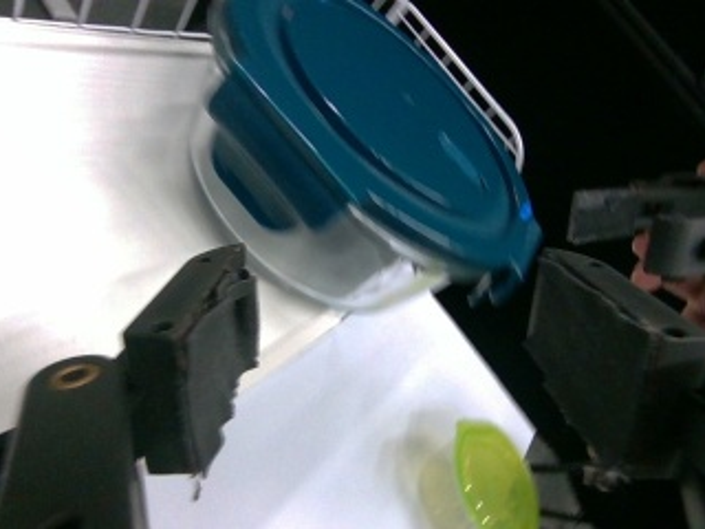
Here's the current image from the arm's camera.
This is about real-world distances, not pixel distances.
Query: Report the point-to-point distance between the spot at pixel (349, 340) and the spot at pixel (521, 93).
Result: 86.2 centimeters
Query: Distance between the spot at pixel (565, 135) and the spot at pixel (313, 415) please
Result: 93.7 centimeters
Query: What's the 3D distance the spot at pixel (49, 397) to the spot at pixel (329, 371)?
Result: 39.0 centimeters
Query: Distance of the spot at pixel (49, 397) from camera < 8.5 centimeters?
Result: Yes
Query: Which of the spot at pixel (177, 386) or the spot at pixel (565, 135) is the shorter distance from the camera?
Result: The spot at pixel (177, 386)
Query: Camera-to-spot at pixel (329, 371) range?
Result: 44.7 centimeters
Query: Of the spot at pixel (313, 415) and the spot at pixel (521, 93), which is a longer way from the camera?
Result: The spot at pixel (521, 93)
